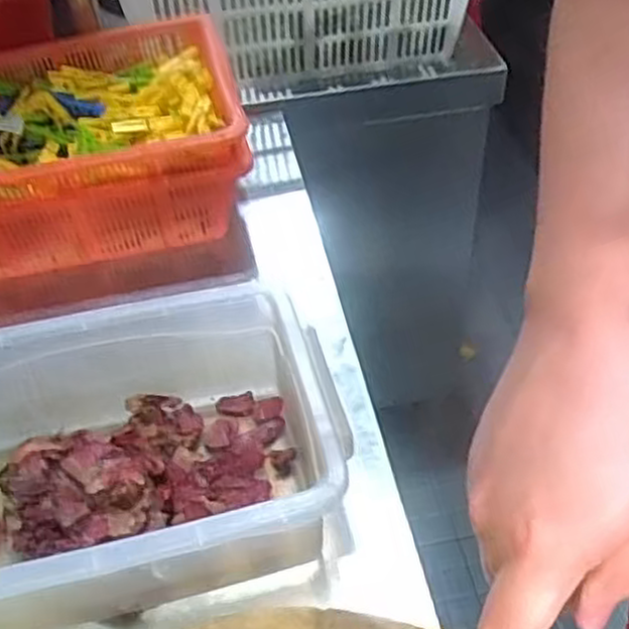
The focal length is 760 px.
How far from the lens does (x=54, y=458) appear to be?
617mm

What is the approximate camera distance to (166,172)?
768 mm

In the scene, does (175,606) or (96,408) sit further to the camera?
(96,408)

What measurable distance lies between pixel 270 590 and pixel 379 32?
80.1 centimetres

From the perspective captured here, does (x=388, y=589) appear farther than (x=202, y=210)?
No

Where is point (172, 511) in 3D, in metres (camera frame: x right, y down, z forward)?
(-0.104, 0.145, 0.548)

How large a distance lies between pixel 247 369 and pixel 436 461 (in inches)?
38.38

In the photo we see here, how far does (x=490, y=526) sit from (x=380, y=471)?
371mm

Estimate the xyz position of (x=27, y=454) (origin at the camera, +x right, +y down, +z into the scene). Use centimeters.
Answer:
(-23.3, 11.4, 61.7)

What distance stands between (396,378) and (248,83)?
119.2 cm

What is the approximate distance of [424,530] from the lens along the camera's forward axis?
151.2cm

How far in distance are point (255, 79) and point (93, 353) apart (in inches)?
23.83

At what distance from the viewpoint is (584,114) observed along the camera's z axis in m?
0.311

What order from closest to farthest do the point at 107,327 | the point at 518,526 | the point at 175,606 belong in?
the point at 518,526, the point at 175,606, the point at 107,327

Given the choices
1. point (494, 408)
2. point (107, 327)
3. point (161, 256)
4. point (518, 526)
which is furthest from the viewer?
point (161, 256)

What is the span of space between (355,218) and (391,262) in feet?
0.642

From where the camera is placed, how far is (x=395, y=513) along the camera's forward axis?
2.065 ft

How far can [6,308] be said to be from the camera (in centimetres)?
79.7

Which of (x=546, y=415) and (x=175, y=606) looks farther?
(x=175, y=606)

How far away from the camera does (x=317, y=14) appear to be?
1056 millimetres

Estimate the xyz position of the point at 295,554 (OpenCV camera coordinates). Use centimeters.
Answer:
(-1.3, 16.8, 51.7)

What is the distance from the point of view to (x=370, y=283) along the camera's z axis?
74.87 inches

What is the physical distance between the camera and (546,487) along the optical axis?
0.866 feet
